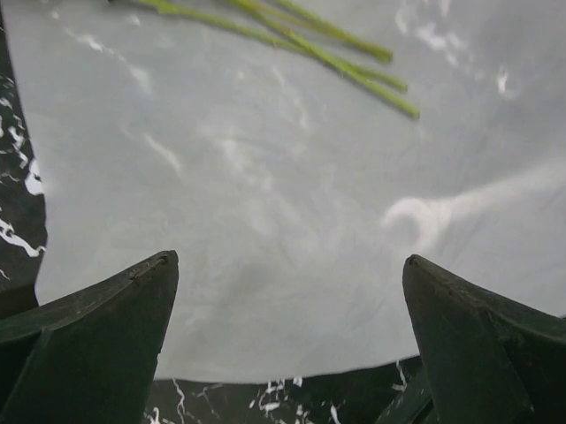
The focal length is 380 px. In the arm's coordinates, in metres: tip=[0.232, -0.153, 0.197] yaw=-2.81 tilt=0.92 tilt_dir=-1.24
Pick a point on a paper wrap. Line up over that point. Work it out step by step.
Paper wrap: pixel (280, 221)
Going straight down, the gripper lands at: (290, 245)
Offset right in the picture ≈ -0.008 m
Offset up in the picture ≈ 0.020 m
Picture right, in the arm's axes = (cos(yaw), sin(yaw)) = (cos(-2.81), sin(-2.81)) = (-0.946, -0.326)
Picture up, in the arm's axes = (-sin(yaw), cos(yaw)) = (0.326, -0.946)
Move = offset right · picture right + offset up · picture up = -0.008 · (-0.946, -0.326) + 0.020 · (0.326, -0.946) = (0.014, -0.016) m
Goal = tip + move = (0.232, -0.153) + (0.014, -0.016) = (0.246, -0.169) m
Length of the move = √(0.014² + (-0.016)²) = 0.021 m
Lined up before the move (within 0.02 m)? 0.021 ≥ 0.02, so no
